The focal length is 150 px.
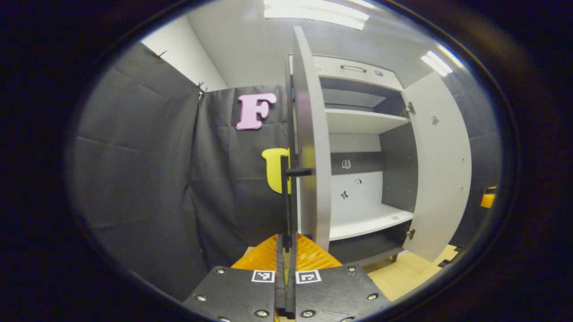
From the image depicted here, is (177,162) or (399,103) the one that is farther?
(177,162)

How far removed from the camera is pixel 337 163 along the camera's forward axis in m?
0.57

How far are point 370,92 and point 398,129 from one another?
0.674 feet

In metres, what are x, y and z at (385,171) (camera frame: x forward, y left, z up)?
(0.556, -0.467, -0.047)

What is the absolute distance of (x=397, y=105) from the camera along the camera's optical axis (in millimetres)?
367

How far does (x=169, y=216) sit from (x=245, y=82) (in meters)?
2.65

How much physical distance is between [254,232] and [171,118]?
988 mm

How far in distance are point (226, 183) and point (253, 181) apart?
16.5 centimetres

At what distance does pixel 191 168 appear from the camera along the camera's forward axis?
776 mm

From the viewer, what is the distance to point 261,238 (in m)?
0.80

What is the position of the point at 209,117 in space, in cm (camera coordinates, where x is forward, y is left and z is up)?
(81.9, 51.4, 34.6)

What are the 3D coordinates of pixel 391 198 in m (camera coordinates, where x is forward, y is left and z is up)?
(0.499, -0.472, -0.179)

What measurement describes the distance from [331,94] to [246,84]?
240.0cm

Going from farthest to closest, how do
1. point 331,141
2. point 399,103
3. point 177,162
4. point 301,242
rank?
point 177,162 → point 331,141 → point 399,103 → point 301,242

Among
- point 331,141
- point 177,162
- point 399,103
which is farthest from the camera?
point 177,162

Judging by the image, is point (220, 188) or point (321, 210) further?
point (220, 188)

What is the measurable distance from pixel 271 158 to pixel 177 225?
0.80m

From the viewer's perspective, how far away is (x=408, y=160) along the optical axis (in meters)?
0.39

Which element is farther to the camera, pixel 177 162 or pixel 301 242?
pixel 177 162

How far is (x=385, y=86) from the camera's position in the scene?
318 mm

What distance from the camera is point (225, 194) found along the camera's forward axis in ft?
2.60

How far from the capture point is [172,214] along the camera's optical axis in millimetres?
627

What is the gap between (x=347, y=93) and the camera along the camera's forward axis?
429mm
